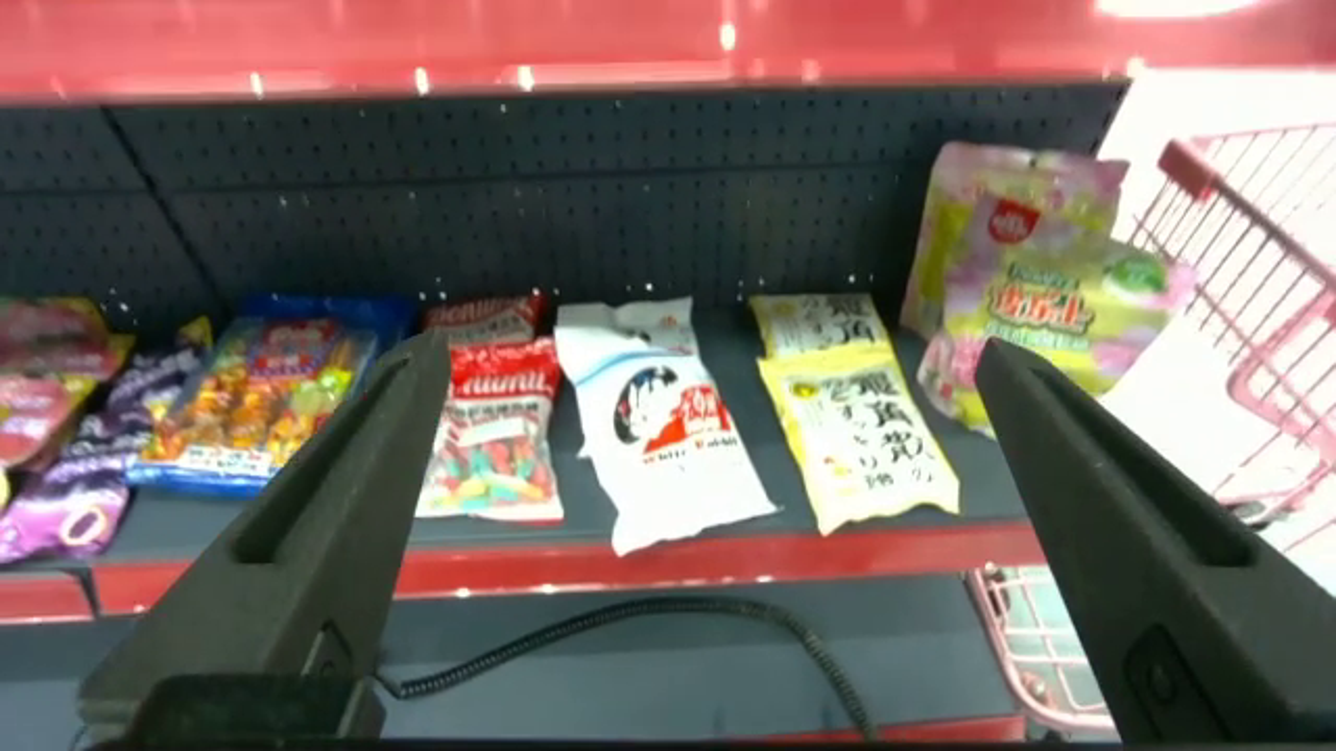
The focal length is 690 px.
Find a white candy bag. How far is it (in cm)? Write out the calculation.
Location: (679, 480)
Edge pixels: (584, 438), (716, 392)
Size in the image = √((716 - 584)² + (438 - 392)²) = 140 px
Physical size ≈ 11.2 cm
Depth = focal length × physical size / size in the image = 690 × 11.2 / 140 = 55.2 cm
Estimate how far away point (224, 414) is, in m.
0.560
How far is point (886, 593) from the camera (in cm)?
87.2
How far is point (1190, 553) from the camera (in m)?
0.084
